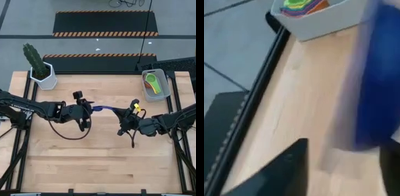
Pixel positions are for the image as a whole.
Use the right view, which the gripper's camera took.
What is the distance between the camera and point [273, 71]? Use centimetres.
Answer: 51.7
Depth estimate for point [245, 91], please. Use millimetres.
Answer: 2065
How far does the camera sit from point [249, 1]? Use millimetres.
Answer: 3126
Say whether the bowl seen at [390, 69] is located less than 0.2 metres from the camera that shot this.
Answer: yep
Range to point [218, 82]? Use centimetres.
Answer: 240.4
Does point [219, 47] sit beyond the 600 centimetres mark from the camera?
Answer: nope
